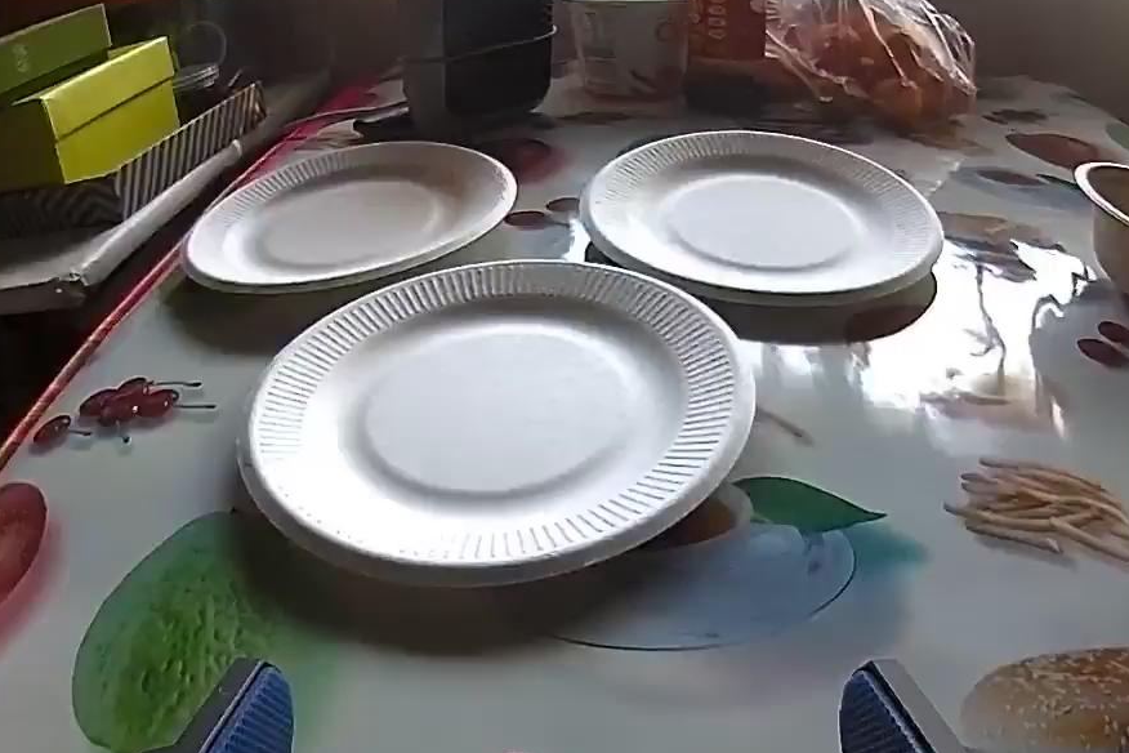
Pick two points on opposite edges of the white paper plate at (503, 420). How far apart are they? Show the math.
Real span ≈ 16.8 cm
Edges: (246, 422), (750, 422)
Span in pixels = 750 - 246 = 504 px
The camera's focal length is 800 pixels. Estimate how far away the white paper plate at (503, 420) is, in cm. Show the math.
Distance = focal length * real span / span in pixels = 800 * 16.8 / 504 = 26.7 cm
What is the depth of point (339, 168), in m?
0.44
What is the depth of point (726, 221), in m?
0.38
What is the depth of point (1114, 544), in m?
0.21
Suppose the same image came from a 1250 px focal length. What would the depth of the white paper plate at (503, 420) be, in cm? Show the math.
Distance = focal length * real span / span in pixels = 1250 * 16.8 / 504 = 41.7 cm
